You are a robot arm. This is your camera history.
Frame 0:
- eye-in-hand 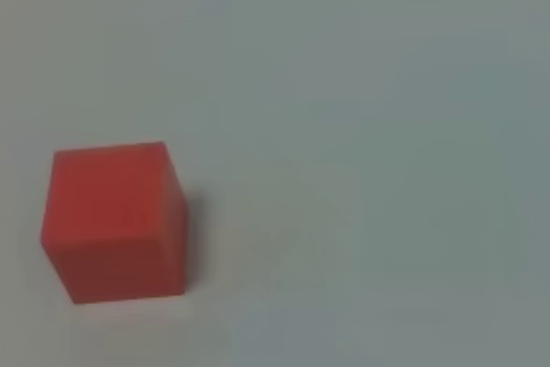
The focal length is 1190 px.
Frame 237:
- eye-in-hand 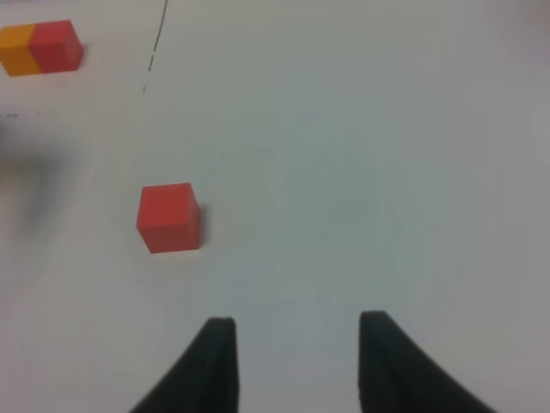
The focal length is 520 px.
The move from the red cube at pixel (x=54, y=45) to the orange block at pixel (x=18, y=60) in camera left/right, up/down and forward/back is 4 cm left, 1 cm down and 1 cm forward.
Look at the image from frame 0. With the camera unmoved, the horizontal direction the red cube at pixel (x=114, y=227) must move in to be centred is right.
